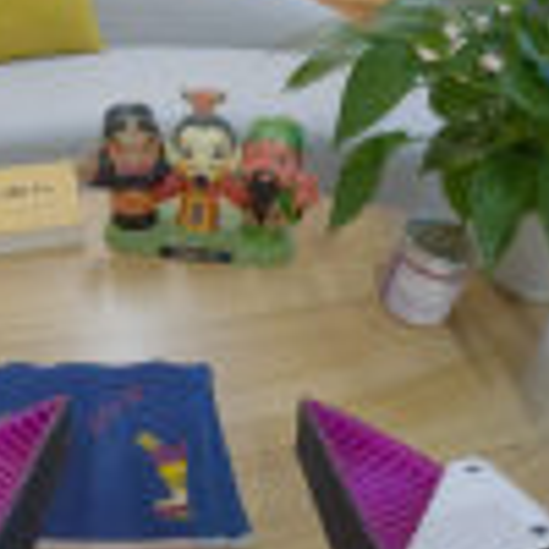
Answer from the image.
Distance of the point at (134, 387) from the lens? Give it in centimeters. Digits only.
30.5

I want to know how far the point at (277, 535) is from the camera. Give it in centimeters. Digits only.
24.9

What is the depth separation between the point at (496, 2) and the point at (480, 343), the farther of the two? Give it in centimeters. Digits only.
17.6

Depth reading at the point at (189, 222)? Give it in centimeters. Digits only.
43.5

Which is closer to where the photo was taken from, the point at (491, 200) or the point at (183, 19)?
point at (491, 200)

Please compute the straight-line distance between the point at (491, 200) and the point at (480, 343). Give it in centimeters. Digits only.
14.0

